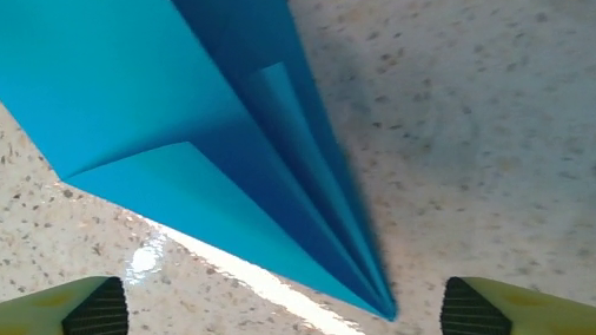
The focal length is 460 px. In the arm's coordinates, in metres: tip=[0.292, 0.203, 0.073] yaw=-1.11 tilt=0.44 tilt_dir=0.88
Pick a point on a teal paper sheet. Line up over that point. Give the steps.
Teal paper sheet: pixel (123, 18)
Spot straight below the gripper: (310, 239)
Error right in the picture ≈ -0.049 m
Error up in the picture ≈ 0.063 m
Picture right, in the arm's axes = (cos(yaw), sin(yaw)) = (cos(-1.11), sin(-1.11)) = (0.445, -0.896)
Picture up, in the arm's axes = (-sin(yaw), cos(yaw)) = (0.896, 0.445)
Move = error right · picture right + error up · picture up = -0.049 · (0.445, -0.896) + 0.063 · (0.896, 0.445) = (0.035, 0.072) m
Target = tip + move = (0.292, 0.203) + (0.035, 0.072) = (0.327, 0.275) m
Distance to move = √(0.035² + 0.072²) = 0.080 m
Lined up before moving (within 0.02 m)? 0.080 ≥ 0.02, so no
